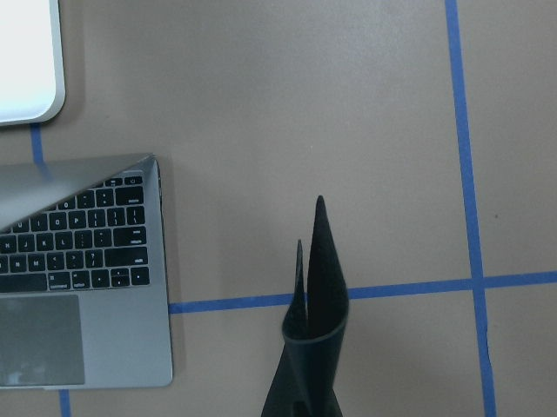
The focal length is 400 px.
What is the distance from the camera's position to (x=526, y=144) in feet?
1.14

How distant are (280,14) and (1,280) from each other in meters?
0.36

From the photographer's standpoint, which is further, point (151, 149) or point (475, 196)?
point (151, 149)

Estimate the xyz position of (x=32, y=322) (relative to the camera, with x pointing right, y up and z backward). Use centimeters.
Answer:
(-23.3, -11.0, -38.0)

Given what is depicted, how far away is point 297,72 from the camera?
0.36 m

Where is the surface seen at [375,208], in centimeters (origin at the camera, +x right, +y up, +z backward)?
(8.7, -0.1, -36.0)

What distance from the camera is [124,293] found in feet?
1.22

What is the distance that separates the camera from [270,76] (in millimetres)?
367

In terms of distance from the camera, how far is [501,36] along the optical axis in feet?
1.15

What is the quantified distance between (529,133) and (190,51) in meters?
0.31

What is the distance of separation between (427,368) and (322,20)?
327 millimetres

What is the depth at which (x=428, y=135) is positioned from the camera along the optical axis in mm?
355

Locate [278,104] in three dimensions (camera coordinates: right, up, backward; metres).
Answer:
(-0.001, 0.094, -0.366)

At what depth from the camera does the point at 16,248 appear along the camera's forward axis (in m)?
0.38

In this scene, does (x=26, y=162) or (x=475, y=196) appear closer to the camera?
(x=475, y=196)

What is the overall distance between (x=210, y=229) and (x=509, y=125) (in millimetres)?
281

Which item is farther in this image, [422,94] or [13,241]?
[13,241]

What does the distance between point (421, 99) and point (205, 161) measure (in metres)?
0.20

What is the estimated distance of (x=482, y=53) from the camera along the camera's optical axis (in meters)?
0.35

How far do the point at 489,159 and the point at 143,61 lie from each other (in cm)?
32.7

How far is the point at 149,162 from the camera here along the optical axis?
14.54 inches
